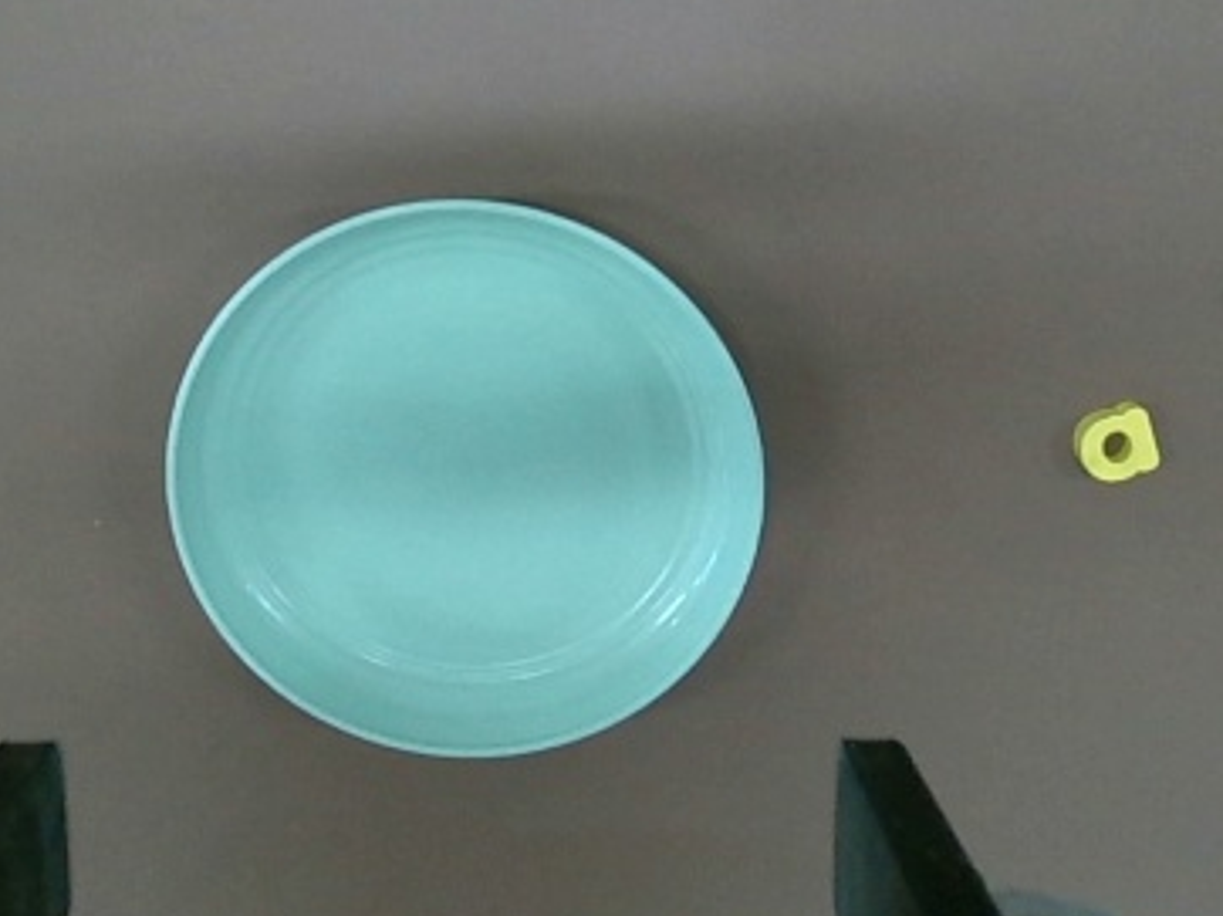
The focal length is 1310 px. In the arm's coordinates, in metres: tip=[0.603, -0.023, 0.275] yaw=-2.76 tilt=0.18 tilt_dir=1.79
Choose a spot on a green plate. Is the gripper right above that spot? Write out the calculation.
Green plate: at (461, 474)
Going straight down, the gripper lands at: (531, 243)
Offset right in the picture ≈ -0.026 m
Offset up in the picture ≈ -0.083 m
Picture right, in the arm's axes = (cos(yaw), sin(yaw)) = (cos(-2.76), sin(-2.76)) = (-0.928, -0.372)
Picture up, in the arm's axes = (-sin(yaw), cos(yaw)) = (0.372, -0.928)
Move = offset right * picture right + offset up * picture up = -0.026 * (-0.928, -0.372) + (-0.083) * (0.372, -0.928) = (-0.007, 0.087) m
New position = tip + move = (0.603, -0.023) + (-0.007, 0.087) = (0.596, 0.064) m
Distance to move = sqrt((-0.007)^2 + 0.087^2) = 0.087 m
Lined up (within 0.02 m)? 0.087 >= 0.02, so no
